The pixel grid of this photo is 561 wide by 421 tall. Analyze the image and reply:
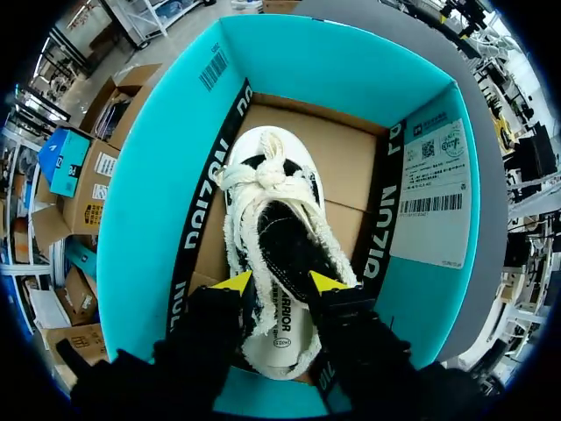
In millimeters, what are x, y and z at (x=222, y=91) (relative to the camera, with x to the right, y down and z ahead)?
(-57, -108, 144)

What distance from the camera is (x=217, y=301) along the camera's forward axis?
0.252 ft

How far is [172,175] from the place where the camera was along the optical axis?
0.123 meters

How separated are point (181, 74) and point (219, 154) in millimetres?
97

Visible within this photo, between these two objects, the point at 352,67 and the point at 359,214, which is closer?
the point at 352,67

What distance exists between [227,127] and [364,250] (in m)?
0.204

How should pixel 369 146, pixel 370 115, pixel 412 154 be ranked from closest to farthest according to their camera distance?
pixel 412 154, pixel 370 115, pixel 369 146

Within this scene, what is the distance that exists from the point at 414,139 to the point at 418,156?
0.90 inches

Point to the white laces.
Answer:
(267, 180)

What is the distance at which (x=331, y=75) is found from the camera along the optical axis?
0.474ft

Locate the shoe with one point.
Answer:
(276, 254)

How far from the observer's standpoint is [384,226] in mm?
173

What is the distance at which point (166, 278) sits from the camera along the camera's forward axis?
0.137m

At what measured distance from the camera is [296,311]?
15.4cm

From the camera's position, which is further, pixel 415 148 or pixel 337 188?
pixel 337 188

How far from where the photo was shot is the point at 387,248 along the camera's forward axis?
0.522 ft

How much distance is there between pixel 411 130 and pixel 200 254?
0.921 feet

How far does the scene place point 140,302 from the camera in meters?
0.102

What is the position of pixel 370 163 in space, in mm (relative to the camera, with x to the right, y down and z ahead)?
(113, -55, 215)
